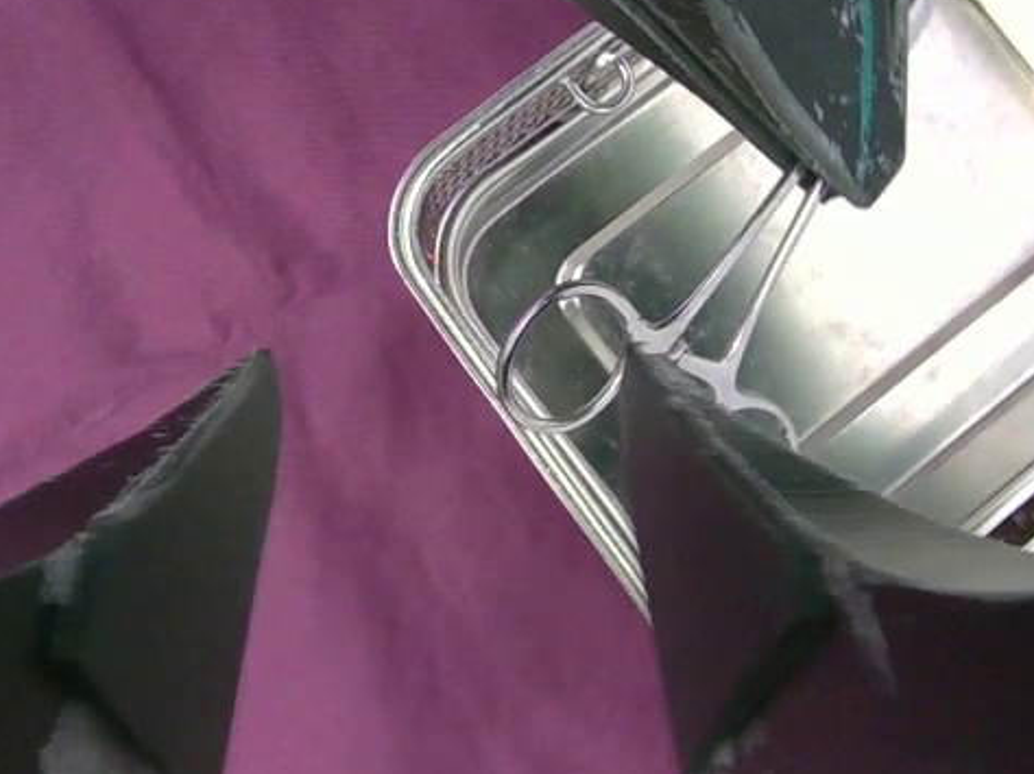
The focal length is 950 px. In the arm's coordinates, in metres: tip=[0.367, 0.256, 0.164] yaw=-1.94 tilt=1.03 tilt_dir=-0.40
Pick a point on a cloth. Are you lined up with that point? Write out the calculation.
Cloth: pixel (29, 22)
Going straight down, the gripper lands at: (429, 386)
Gap right in the image: about -0.132 m
Gap up in the image: about 0.118 m
Image right, in the arm's axes = (cos(yaw), sin(yaw)) = (cos(-1.94), sin(-1.94)) = (-0.361, -0.933)
Image up, in the arm's axes = (-sin(yaw), cos(yaw)) = (0.933, -0.361)
Move = gap right * image right + gap up * image up = -0.132 * (-0.361, -0.933) + 0.118 * (0.933, -0.361) = (0.158, 0.081) m
New position = tip + move = (0.367, 0.256) + (0.158, 0.081) = (0.525, 0.337) m
Distance to move = sqrt(0.158^2 + 0.081^2) = 0.178 m
Lined up (within 0.02 m)? 0.178 >= 0.02, so no
